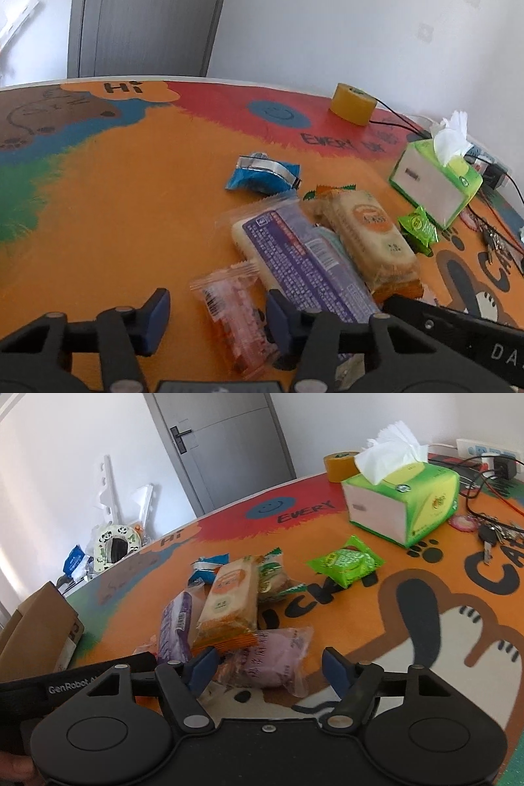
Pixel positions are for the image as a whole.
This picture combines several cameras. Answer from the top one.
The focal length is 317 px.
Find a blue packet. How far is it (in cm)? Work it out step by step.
Pixel: (262, 178)
Edge pixels: (234, 169), (300, 179)
Apparent span = √((300 - 234)² + (179 - 169)²) = 67 px
Physical span ≈ 5.7 cm
Depth = focal length · physical span / apparent span = 317 · 5.7 / 67 = 27.0 cm
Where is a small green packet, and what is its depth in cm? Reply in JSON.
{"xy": [418, 229], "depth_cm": 24.7}
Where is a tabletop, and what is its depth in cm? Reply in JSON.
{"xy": [120, 210], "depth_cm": 21.7}
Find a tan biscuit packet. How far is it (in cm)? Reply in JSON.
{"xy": [374, 236], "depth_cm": 18.3}
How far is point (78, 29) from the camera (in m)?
1.354
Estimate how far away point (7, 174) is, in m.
0.217
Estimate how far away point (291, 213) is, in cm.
20.0
